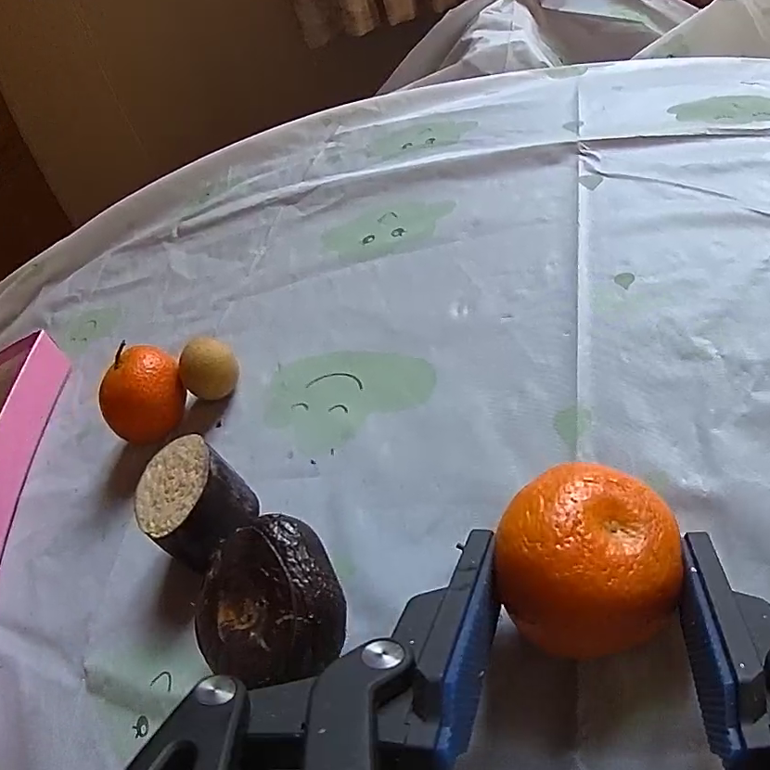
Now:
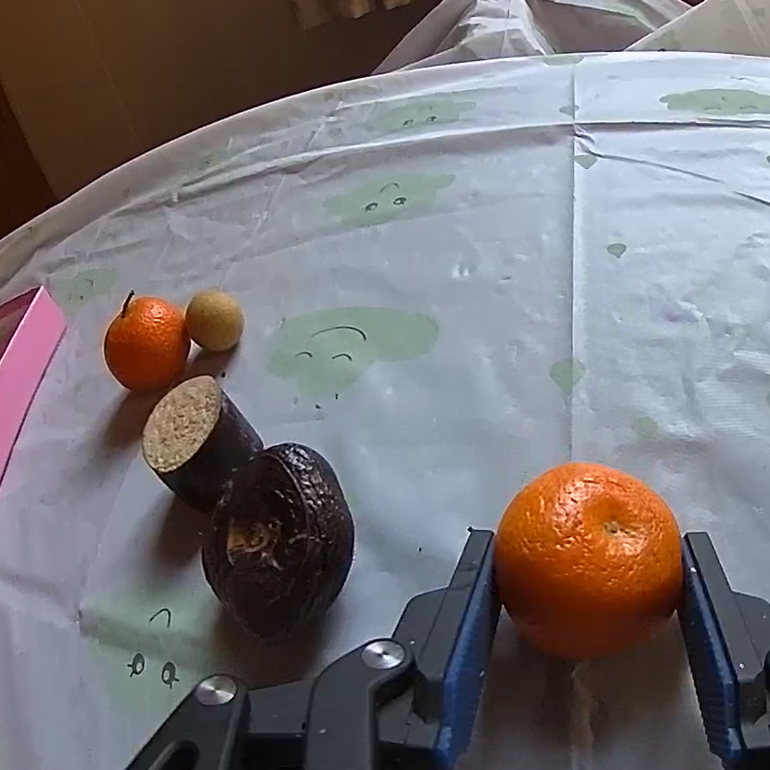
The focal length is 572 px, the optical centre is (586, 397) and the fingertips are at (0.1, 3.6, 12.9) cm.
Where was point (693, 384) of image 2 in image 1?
[708, 431]
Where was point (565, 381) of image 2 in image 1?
[570, 432]
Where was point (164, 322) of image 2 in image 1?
[156, 373]
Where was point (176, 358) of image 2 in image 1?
[171, 409]
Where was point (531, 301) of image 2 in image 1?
[533, 341]
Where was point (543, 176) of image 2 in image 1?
[546, 200]
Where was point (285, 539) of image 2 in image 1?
[272, 619]
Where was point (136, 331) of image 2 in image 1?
[128, 384]
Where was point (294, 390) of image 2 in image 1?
[290, 443]
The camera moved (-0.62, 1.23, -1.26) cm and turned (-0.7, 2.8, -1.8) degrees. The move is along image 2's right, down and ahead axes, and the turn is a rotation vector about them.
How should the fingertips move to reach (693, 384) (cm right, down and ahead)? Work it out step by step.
Same point in image 1: (708, 431)
Lens distortion: small
Corrected for the turn = (708, 431) rotated by (0.7, -2.8, 1.8) degrees = (678, 427)
Disparity in y = 427 − 384 = 43 px
Pixels from centre = 427 − 397 = 30 px
Depth = (focal length × move down − pixels from centre × move ahead) / disparity = (572 × 1.23 − 30 × (-1.26)) / 43 = (703.56 − (-37.8)) / 43 = 741.36 / 43 = 17.2 cm
Right of the camera = (x − centre x) × depth / focal length = (693 − 586) × 17.2 / 572 = 3.2 cm
Down from the camera = (y − centre y) × depth / focal length = (384 − 397) × 17.2 / 572 = -0.4 cm
From the fingertips = (right, down, depth) − fingertips = (3.2, -0.4, 17.2) − (0.1, 3.6, 12.9) = (3.1, -4.0, 4.3) cm
Between the fingers? no
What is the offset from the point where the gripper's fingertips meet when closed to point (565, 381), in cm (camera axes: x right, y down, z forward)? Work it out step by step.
Same point in image 1: (570, 432)
Lens distortion: small
Corrected for the turn = (570, 432) rotated by (0.7, -2.8, 1.8) degrees = (541, 424)
Disparity in y = 424 − 381 = 43 px
Pixels from centre = 424 − 397 = 27 px
Depth = (focal length × move down − pixels from centre × move ahead) / disparity = (572 × 1.23 − 27 × (-1.26)) / 43 = (703.56 − (-34.02)) / 43 = 737.58 / 43 = 17.2 cm
Right of the camera = (x − centre x) × depth / focal length = (565 − 586) × 17.2 / 572 = -0.6 cm
Down from the camera = (y − centre y) × depth / focal length = (381 − 397) × 17.2 / 572 = -0.5 cm
From the fingertips = (right, down, depth) − fingertips = (-0.6, -0.5, 17.2) − (0.1, 3.6, 12.9) = (-0.7, -4.1, 4.3) cm
Between the fingers? no
